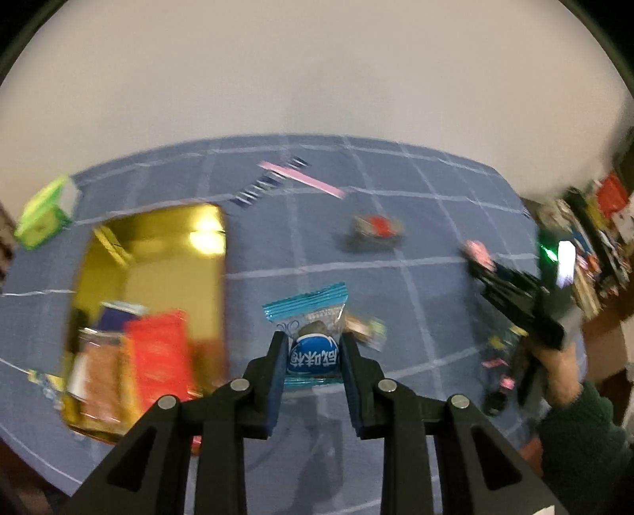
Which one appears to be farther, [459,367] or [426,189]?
[426,189]

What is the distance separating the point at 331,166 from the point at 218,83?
0.821ft

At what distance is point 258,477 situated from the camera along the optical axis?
5.95 inches

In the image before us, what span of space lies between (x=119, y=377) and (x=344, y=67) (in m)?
0.514

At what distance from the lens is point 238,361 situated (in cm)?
20.6

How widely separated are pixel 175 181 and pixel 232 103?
0.563 feet

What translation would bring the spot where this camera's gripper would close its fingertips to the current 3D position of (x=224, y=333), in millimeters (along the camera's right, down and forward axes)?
(-84, 22, 87)

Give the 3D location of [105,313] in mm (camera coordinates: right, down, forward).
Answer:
(-218, 42, 185)

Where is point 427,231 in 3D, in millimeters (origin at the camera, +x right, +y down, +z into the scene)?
(164, -60, 318)

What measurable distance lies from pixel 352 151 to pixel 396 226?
21.3 centimetres

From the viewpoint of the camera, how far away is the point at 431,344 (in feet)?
0.766

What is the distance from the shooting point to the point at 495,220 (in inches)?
14.55

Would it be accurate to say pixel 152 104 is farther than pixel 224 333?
Yes

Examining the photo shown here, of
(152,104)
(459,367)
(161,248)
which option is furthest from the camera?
(152,104)

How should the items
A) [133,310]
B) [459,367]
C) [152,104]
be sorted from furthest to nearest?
[152,104] > [459,367] > [133,310]

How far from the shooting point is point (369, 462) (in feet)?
0.546

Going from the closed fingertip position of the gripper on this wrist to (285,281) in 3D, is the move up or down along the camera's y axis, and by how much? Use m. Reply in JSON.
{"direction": "up", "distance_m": 0.026}

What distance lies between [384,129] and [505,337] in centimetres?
43.5

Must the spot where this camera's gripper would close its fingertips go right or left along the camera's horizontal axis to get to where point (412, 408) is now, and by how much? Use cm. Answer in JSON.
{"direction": "right", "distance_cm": 3.2}

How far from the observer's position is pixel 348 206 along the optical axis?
1.045 feet

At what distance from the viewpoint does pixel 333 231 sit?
29.4cm

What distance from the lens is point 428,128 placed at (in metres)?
0.417

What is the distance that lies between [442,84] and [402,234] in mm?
371

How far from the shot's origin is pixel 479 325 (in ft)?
0.825

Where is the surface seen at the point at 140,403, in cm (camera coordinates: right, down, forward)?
(-12.2, 9.3, 12.2)

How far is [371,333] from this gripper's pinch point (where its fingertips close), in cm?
11.6

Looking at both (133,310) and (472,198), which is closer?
(133,310)
